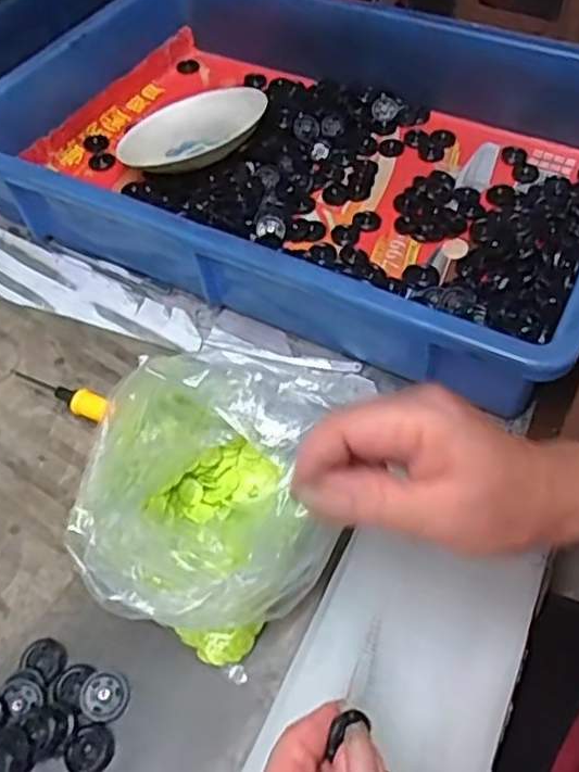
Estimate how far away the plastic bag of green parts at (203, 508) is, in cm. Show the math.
Edges: (331, 363), (223, 667)
Real size ≈ 15.9 cm
Apparent size = √((331 - 223)² + (667 - 363)²) = 323 px
Focal length ≈ 710 px
Distance = focal length × real size / apparent size = 710 × 15.9 / 323 = 35.0 cm
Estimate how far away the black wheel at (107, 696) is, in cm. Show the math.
Edges: (103, 671), (103, 722)
Real size ≈ 2.3 cm
Apparent size = 722 - 671 = 51 px
Distance = focal length × real size / apparent size = 710 × 2.3 / 51 = 32.0 cm
